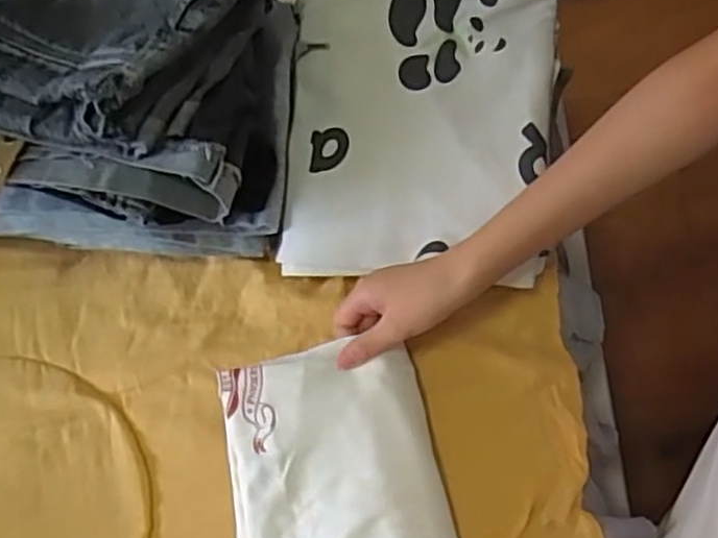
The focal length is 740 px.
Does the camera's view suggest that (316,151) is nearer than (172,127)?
No

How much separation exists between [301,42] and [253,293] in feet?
0.687

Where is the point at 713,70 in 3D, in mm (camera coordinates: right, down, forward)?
(226, -128, 445)

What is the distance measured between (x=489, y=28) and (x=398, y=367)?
0.900 ft

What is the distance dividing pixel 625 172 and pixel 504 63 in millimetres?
147

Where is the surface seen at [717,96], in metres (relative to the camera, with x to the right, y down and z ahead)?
(0.229, -0.111, 0.444)

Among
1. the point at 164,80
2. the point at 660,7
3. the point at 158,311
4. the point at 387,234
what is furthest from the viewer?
the point at 660,7

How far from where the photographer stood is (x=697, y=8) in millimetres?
1344

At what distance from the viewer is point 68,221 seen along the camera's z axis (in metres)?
0.614

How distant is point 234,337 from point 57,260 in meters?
0.169

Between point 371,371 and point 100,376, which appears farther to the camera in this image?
point 100,376

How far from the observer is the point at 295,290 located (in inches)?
24.21

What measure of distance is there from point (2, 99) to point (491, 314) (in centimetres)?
37.9

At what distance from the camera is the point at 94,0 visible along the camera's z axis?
0.568 metres

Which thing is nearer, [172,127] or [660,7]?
[172,127]

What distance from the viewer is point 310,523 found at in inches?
20.78

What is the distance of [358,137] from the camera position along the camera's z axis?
0.589 meters

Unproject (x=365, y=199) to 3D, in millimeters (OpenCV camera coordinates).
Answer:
(7, -53, 576)

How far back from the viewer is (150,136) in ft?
1.708

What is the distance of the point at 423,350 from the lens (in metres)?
0.578

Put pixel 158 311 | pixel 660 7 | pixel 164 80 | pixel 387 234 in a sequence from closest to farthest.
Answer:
pixel 164 80
pixel 387 234
pixel 158 311
pixel 660 7

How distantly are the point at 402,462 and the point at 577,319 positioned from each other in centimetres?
19.8

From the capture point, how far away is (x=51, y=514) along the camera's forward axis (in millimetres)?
598
